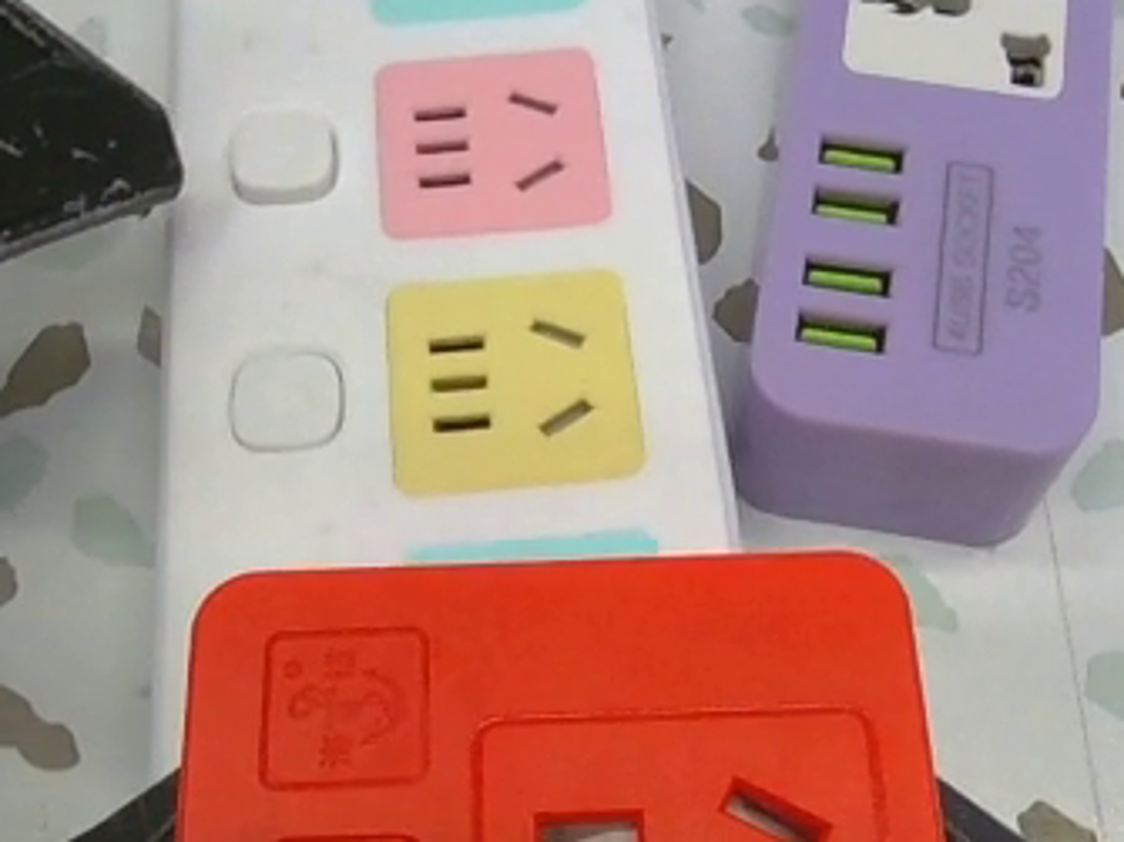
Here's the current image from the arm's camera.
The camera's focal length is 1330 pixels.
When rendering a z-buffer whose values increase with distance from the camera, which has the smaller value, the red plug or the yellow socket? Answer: The red plug.
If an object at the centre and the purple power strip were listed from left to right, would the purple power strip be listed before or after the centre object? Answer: After.
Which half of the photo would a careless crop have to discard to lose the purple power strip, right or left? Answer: Right.
